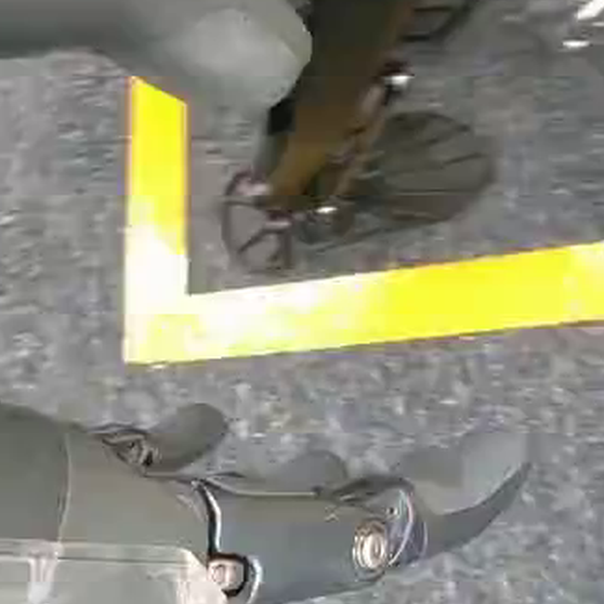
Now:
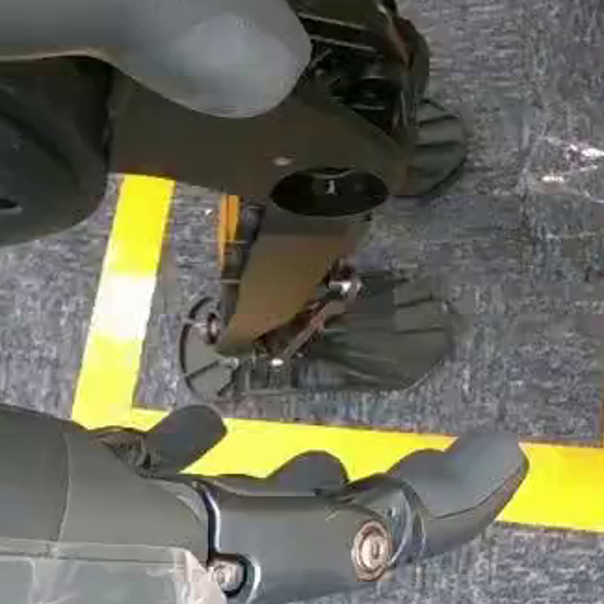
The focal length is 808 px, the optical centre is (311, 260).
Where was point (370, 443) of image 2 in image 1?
[428, 280]
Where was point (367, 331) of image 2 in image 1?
[405, 171]
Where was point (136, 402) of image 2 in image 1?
[189, 290]
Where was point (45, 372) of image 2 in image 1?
[91, 281]
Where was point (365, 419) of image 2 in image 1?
[419, 256]
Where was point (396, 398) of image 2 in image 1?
[446, 229]
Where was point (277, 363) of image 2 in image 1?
[328, 211]
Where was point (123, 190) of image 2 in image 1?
[135, 93]
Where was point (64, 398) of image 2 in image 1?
[114, 302]
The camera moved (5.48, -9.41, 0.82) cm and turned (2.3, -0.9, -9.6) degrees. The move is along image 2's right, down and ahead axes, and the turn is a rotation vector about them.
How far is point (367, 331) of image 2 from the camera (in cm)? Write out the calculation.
Same point in image 1: (405, 171)
Lens distortion: small
Without the rotation = (405, 171) rotated by (-2.3, 0.9, 9.6) degrees = (428, 221)
Disparity in y = 221 - 331 = -110 px
Pixels from centre = 221 - 260 = -39 px
Depth = (focal length * move down - pixels from centre * move ahead) / disparity = (808 * (-9.41) - (-39) * 0.82) / (-110) = (-7603.28 - (-31.98)) / (-110) = -7571.3 / (-110) = 68.8 cm
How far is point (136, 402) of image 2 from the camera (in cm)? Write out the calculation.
Same point in image 1: (189, 290)
Lens distortion: small
Without the rotation = (189, 290) rotated by (-2.3, 0.9, 9.6) degrees = (196, 303)
Disparity in y = 303 - 402 = -99 px
Pixels from centre = 303 - 260 = 43 px
Depth = (focal length * move down - pixels from centre * move ahead) / disparity = (808 * (-9.41) - 43 * 0.82) / (-99) = (-7603.28 - 35.26) / (-99) = -7638.54 / (-99) = 77.2 cm
